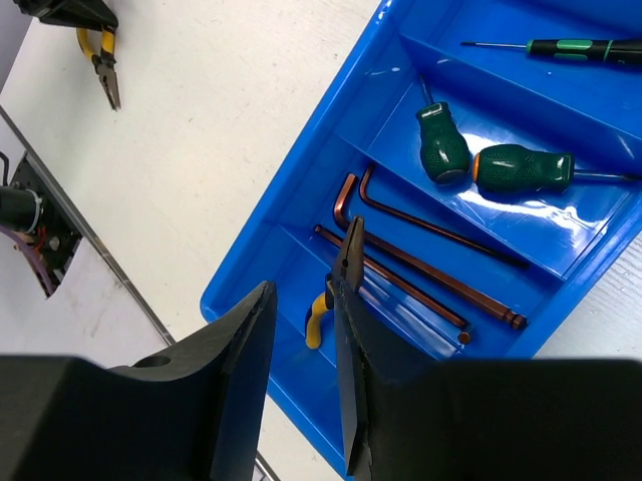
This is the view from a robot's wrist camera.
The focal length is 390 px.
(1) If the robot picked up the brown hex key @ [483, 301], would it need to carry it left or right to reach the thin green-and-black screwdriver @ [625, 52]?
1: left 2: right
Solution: 2: right
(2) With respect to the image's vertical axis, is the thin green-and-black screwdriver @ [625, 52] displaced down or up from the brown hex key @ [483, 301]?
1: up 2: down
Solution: 1: up
